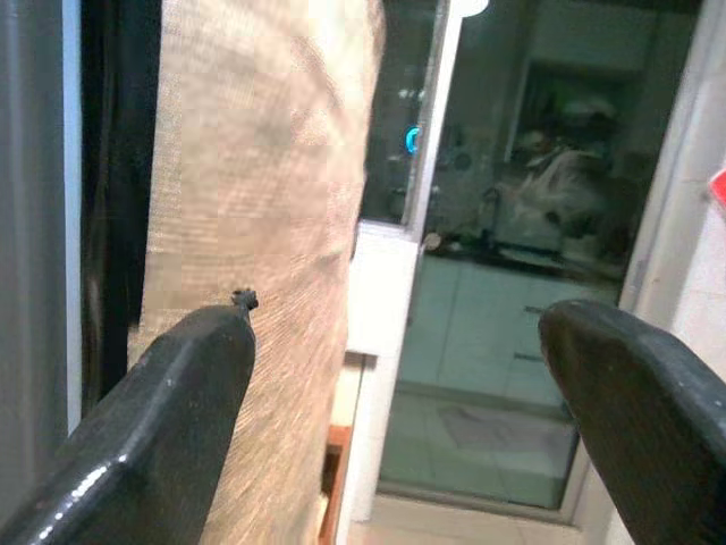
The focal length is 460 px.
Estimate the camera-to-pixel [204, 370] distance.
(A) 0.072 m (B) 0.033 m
A

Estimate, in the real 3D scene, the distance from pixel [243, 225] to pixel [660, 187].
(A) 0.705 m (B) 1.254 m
B

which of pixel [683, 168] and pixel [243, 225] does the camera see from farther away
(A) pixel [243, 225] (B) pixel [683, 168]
B

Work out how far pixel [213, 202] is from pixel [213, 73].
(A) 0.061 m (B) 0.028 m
B

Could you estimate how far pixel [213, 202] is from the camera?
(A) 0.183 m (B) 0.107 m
B

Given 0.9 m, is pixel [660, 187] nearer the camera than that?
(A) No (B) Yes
A

